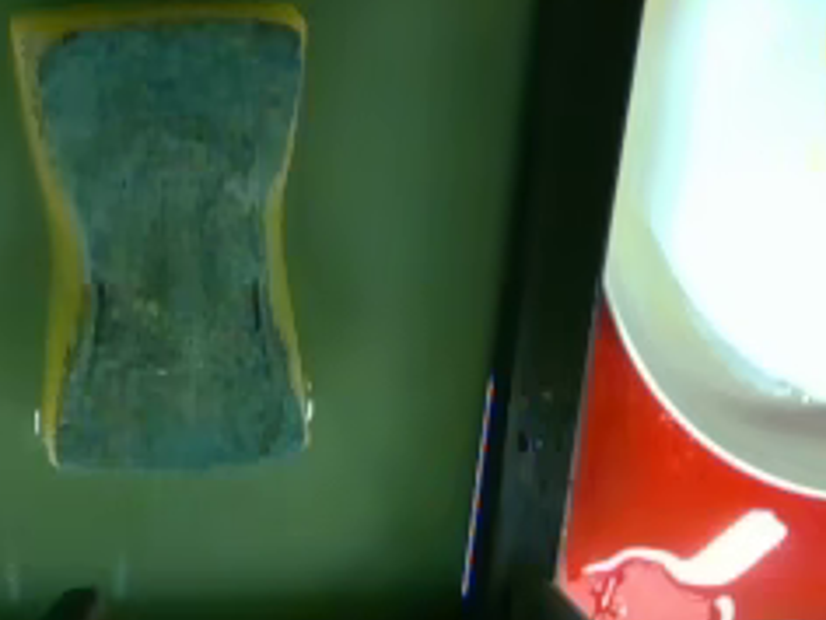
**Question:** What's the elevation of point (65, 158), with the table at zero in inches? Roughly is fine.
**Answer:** 1

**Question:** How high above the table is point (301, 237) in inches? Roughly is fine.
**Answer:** 0

